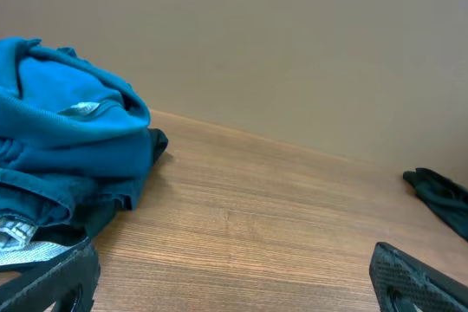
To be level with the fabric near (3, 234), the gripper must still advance 9.8 cm.
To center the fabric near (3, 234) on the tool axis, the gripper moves 18.3 cm left and 7.9 cm down.
